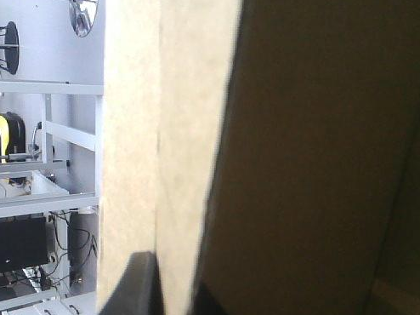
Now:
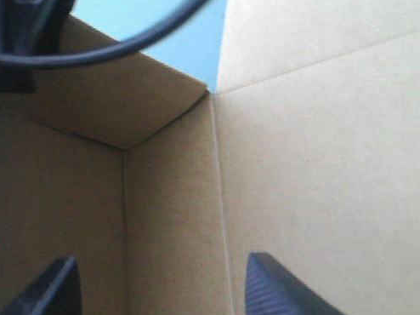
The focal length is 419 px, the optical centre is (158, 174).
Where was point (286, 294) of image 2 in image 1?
on the gripper
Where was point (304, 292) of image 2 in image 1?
on the gripper
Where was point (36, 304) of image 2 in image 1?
on the gripper
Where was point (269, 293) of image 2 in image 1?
on the gripper
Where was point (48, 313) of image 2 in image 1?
on the gripper
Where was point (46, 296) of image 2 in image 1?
on the gripper
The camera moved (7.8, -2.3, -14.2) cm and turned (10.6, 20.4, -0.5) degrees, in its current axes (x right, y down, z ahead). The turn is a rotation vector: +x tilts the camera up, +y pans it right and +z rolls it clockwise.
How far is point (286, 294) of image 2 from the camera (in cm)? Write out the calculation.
In image 1: it moves with the camera, so can't triangulate
Depth by eye ≈ 9.1 cm
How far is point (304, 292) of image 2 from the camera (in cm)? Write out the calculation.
In image 1: it moves with the camera, so can't triangulate
Depth by eye ≈ 9.2 cm
